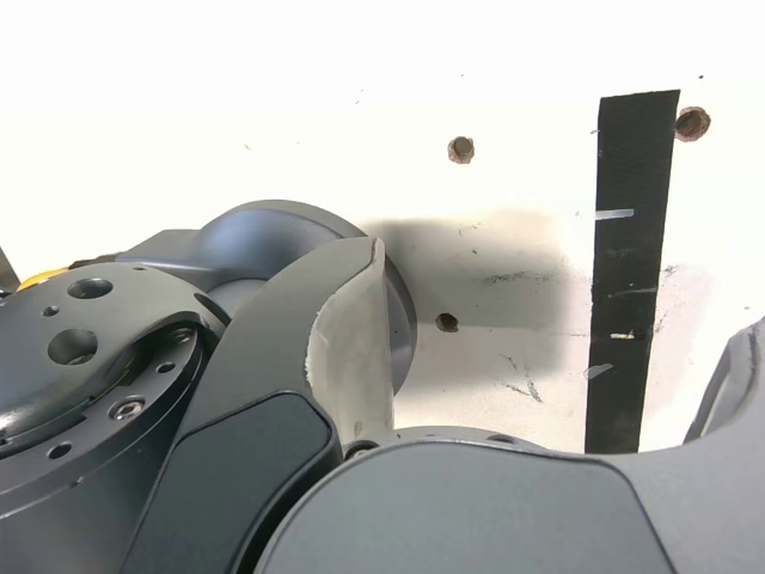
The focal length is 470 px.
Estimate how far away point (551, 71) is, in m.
0.137
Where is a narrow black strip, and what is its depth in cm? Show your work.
Location: (636, 124)
Edge pixels: (594, 267), (657, 274)
Span in the image = sqrt((657 - 594)^2 + (274 - 267)^2) = 63 px
Actual span: about 2.0 cm
Depth = focal length * actual span / span in the image = 470 * 2.0 / 63 = 14.9 cm
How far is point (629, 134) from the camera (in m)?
0.139
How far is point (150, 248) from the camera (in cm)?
19.7
